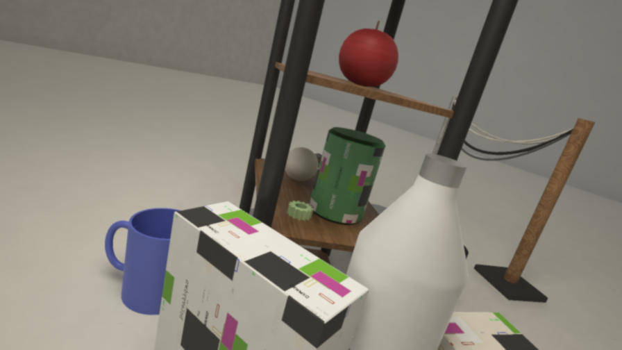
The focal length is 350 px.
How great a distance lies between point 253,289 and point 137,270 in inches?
10.60

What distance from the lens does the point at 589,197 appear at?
2.273m

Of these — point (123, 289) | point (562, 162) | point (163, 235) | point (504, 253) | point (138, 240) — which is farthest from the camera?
point (504, 253)

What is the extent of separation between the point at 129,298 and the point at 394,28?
0.569 m

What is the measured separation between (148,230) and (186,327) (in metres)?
0.244

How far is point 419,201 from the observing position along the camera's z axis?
10.05 inches

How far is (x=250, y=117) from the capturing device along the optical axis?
6.518ft

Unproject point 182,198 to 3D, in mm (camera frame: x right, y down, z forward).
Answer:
(-294, 53, 808)

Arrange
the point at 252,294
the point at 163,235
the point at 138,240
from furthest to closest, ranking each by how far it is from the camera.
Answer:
the point at 163,235
the point at 138,240
the point at 252,294

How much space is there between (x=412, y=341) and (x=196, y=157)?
0.964m

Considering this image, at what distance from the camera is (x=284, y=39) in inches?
22.48

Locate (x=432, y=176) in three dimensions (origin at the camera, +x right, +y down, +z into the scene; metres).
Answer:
(0.087, 0.001, 0.252)

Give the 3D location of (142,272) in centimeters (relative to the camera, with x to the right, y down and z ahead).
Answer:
(-21.0, 12.2, 44.1)

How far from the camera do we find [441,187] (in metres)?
0.250

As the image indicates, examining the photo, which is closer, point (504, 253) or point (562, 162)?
point (562, 162)

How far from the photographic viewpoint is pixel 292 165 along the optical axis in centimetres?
53.9

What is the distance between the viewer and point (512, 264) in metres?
0.777

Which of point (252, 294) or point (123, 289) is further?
point (123, 289)

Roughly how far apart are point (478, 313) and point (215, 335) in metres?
0.250

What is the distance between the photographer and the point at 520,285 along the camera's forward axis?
0.777 metres

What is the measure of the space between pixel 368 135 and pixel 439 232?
0.752 ft

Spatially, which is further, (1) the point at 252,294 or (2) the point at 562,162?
(2) the point at 562,162

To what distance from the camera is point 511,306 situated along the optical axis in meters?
0.712
